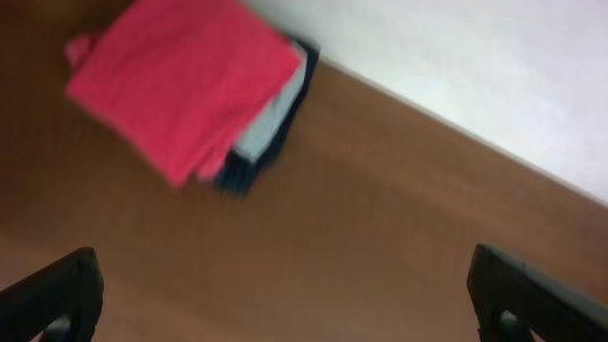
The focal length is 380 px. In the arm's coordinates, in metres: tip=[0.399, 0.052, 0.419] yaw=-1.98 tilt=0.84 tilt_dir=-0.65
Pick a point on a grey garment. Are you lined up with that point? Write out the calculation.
Grey garment: at (257, 136)
Where the gripper would land, going straight down: (202, 271)
Error right in the image ≈ 0.053 m
Error up in the image ≈ 0.162 m
Image right, in the arm's axes = (cos(yaw), sin(yaw)) = (cos(-1.98), sin(-1.98)) = (-0.398, -0.917)
Image up, in the arm's axes = (-sin(yaw), cos(yaw)) = (0.917, -0.398)
Move = error right · image right + error up · image up = 0.053 · (-0.398, -0.917) + 0.162 · (0.917, -0.398) = (0.127, -0.113) m
Goal = tip + move = (0.399, 0.052) + (0.127, -0.113) = (0.526, -0.061) m
Length of the move = √(0.127² + (-0.113)²) = 0.170 m
Lined up (within 0.02 m)? 0.170 ≥ 0.02, so no
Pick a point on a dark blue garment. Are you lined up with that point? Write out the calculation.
Dark blue garment: at (239, 172)
Where the gripper would land, going straight down: (202, 271)
Error right in the image ≈ 0.036 m
Error up in the image ≈ 0.125 m
Image right, in the arm's axes = (cos(yaw), sin(yaw)) = (cos(-1.98), sin(-1.98)) = (-0.398, -0.917)
Image up, in the arm's axes = (-sin(yaw), cos(yaw)) = (0.917, -0.398)
Move = error right · image right + error up · image up = 0.036 · (-0.398, -0.917) + 0.125 · (0.917, -0.398) = (0.100, -0.083) m
Goal = tip + move = (0.399, 0.052) + (0.100, -0.083) = (0.499, -0.031) m
Length of the move = √(0.100² + (-0.083)²) = 0.130 m
Lined up (within 0.02 m)? 0.130 ≥ 0.02, so no
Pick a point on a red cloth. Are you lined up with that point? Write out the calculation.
Red cloth: at (182, 72)
Where the gripper would land, going straight down: (202, 271)
Error right in the image ≈ -0.047 m
Error up in the image ≈ 0.226 m
Image right, in the arm's axes = (cos(yaw), sin(yaw)) = (cos(-1.98), sin(-1.98)) = (-0.398, -0.917)
Image up, in the arm's axes = (-sin(yaw), cos(yaw)) = (0.917, -0.398)
Move = error right · image right + error up · image up = -0.047 · (-0.398, -0.917) + 0.226 · (0.917, -0.398) = (0.226, -0.047) m
Goal = tip + move = (0.399, 0.052) + (0.226, -0.047) = (0.625, 0.005) m
Length of the move = √(0.226² + (-0.047)²) = 0.231 m
Lined up (within 0.02 m)? 0.231 ≥ 0.02, so no
